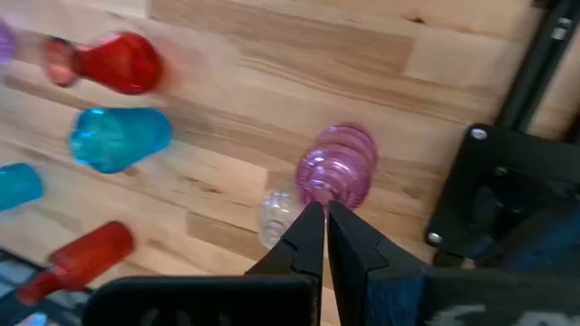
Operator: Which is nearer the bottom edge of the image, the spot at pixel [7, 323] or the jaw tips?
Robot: The spot at pixel [7, 323].
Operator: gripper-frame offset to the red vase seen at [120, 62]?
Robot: 19.4 cm left / 4.7 cm up / 22.3 cm forward.
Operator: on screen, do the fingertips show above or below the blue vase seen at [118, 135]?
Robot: Below.
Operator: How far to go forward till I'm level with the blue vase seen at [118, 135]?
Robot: 19.1 cm.
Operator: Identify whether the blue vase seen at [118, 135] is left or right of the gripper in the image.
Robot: Left.
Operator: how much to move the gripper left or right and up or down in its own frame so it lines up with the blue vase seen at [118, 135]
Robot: 19.2 cm left / 2.1 cm down.
